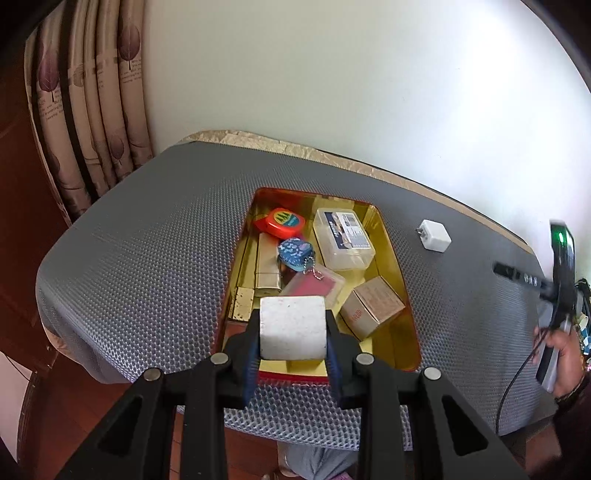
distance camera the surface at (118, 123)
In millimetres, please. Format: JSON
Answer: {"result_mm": 537}
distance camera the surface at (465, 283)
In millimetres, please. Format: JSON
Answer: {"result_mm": 345}
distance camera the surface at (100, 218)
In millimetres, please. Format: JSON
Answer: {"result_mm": 321}
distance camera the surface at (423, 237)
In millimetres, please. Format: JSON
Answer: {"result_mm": 395}
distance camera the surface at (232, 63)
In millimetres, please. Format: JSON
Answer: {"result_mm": 478}
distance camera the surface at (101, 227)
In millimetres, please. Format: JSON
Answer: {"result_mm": 307}
